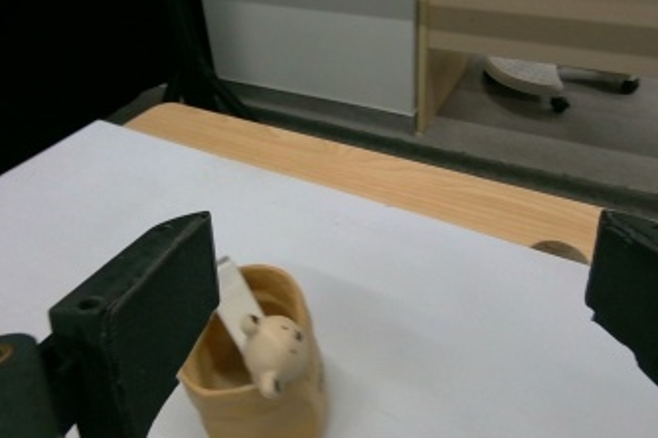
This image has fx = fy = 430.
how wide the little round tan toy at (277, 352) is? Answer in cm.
About 2.7 centimeters.
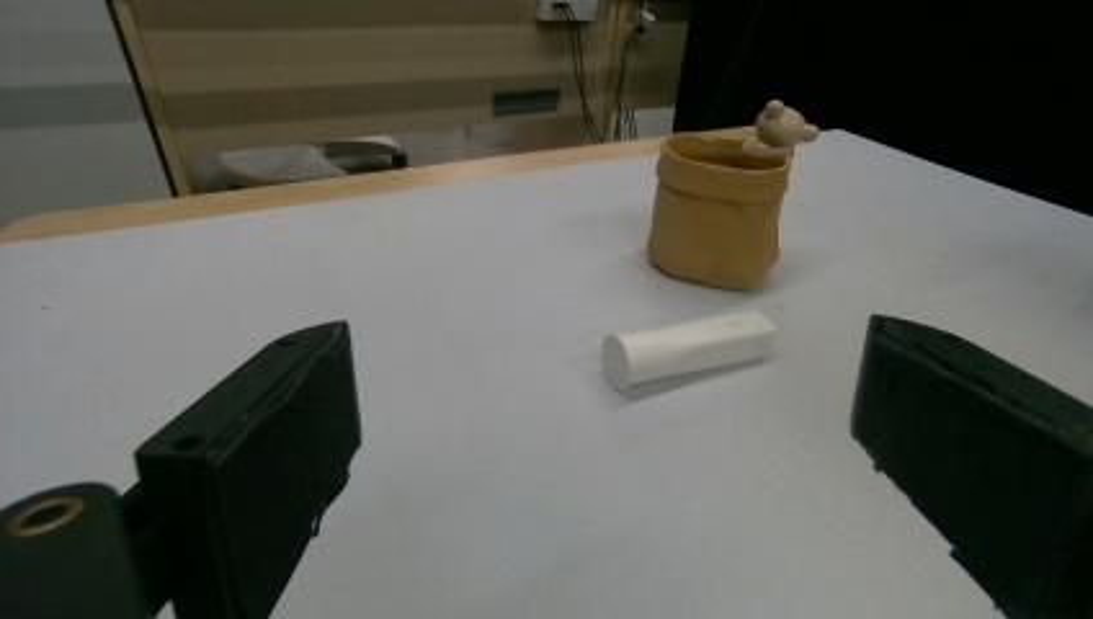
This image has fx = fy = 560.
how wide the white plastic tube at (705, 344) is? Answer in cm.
About 2.2 centimeters.
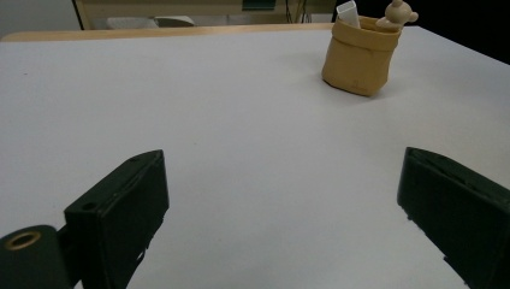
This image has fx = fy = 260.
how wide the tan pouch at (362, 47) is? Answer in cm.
About 7.1 centimeters.
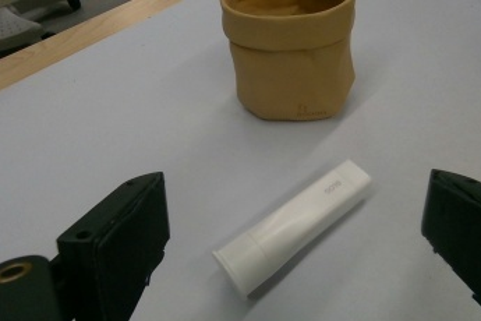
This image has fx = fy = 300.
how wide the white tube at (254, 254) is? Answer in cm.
About 2.2 centimeters.
